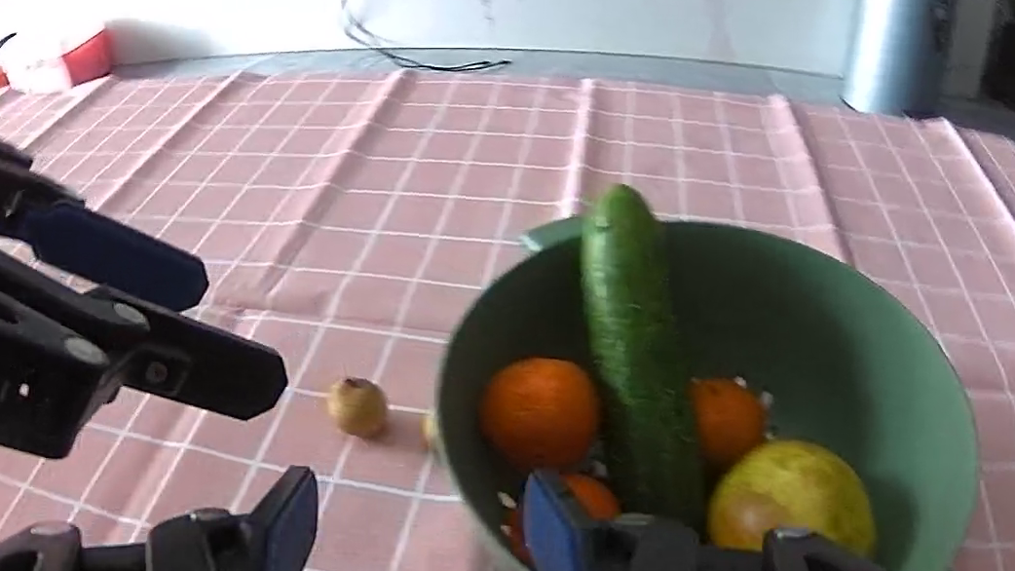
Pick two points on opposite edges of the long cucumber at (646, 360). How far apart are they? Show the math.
Real size ≈ 3.4 cm
Opposite edges: (595, 369), (684, 354)
Size in pixels = sqrt((684 - 595)^2 + (369 - 354)^2) = 90 px
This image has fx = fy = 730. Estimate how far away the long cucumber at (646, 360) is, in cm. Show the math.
Depth = focal length * real size / size in pixels = 730 * 3.4 / 90 = 27.6 cm
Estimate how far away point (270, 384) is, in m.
0.173
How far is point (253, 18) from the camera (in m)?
1.802
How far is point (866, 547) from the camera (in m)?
0.205
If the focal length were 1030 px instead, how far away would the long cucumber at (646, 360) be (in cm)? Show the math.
Depth = focal length * real size / size in pixels = 1030 * 3.4 / 90 = 38.9 cm
